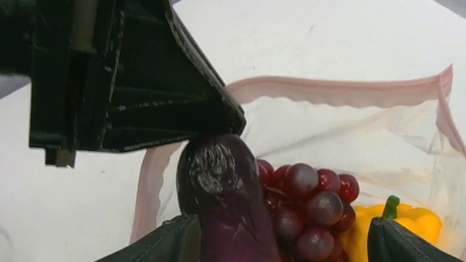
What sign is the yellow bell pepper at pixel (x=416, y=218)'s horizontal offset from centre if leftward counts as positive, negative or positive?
Negative.
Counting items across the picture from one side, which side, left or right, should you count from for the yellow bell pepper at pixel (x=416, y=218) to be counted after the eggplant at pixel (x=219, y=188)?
Left.
